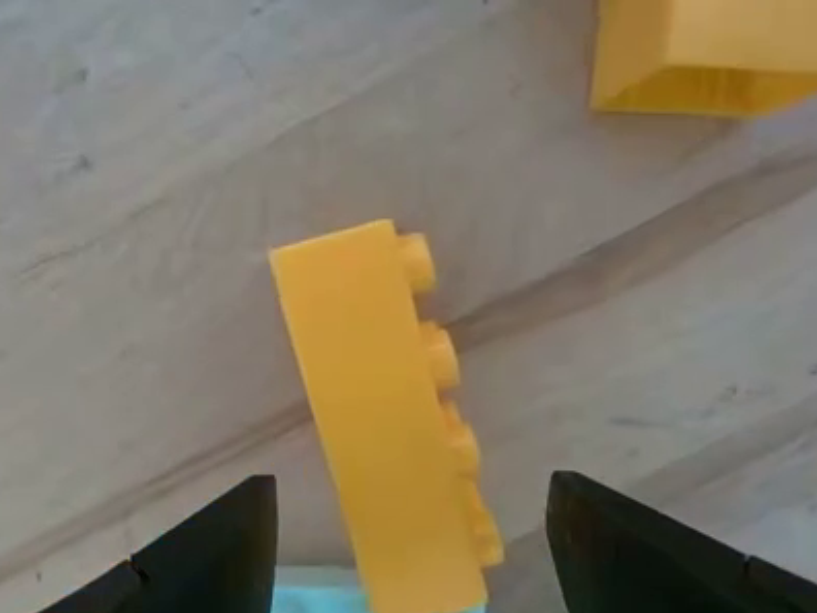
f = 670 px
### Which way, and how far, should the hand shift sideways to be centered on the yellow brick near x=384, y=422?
Left by 0.4 centimetres

